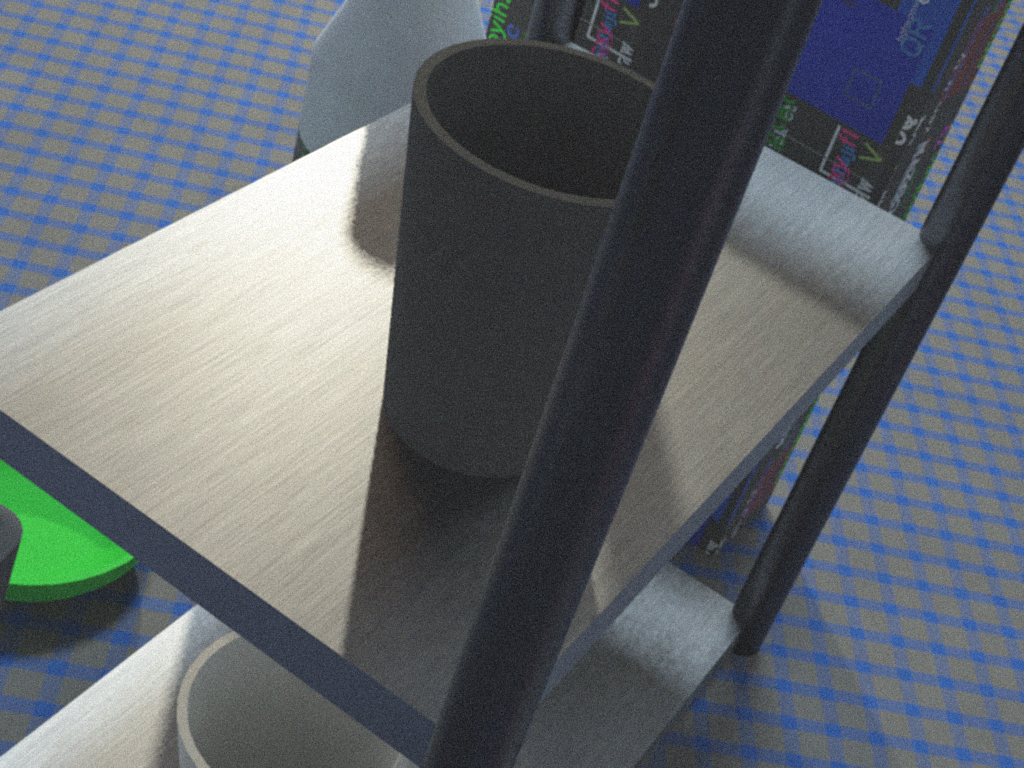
Range to the cup seen at column 499, row 239, in centimetres?
34.8
What's the distance to pixel column 855, row 440 from the camera position, in centimetres?
60.8
What's the camera depth reading for pixel column 149, row 716, in centimetres?
57.0
Tell me the distance from the viewpoint to pixel column 686, row 278. In centimetres, please.
24.6
For this image, is pixel column 60, row 253 less than 110 centimeters away from the camera?
yep
